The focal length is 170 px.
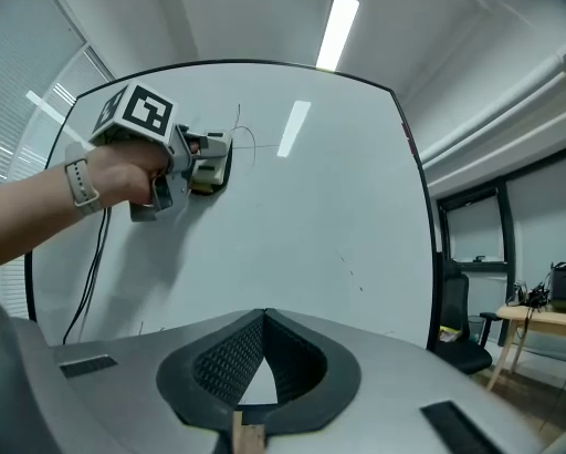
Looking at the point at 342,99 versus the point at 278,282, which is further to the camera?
the point at 342,99

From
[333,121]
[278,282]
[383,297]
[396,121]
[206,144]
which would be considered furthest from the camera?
[396,121]

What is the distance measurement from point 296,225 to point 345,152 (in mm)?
221

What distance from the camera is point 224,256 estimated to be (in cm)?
29.2

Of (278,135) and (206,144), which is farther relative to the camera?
(278,135)

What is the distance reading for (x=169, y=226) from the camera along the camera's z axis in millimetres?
278

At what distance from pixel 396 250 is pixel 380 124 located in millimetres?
361

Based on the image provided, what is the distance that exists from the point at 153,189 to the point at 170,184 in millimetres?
23

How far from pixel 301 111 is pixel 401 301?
53.4cm

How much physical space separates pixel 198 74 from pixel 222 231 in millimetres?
459

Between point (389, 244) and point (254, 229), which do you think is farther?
point (389, 244)

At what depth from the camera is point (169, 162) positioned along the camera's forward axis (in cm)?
15.9

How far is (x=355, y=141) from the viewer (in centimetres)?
38.4

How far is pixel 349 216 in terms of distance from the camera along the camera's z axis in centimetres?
35.1

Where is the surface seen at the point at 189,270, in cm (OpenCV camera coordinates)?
(-17.1, 8.2, 27.5)

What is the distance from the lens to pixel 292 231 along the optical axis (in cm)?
32.2

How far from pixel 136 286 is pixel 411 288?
2.057 ft

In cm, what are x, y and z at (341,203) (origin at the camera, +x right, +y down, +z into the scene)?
(12.6, -5.1, 35.1)

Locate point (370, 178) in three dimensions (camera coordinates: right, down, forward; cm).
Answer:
(21.5, -11.6, 37.6)

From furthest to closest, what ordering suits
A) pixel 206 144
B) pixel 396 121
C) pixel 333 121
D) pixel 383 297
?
pixel 396 121 → pixel 333 121 → pixel 383 297 → pixel 206 144

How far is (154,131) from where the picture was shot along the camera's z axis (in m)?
0.130

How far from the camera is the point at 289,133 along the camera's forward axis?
0.352 m

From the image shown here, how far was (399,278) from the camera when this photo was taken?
0.357 metres
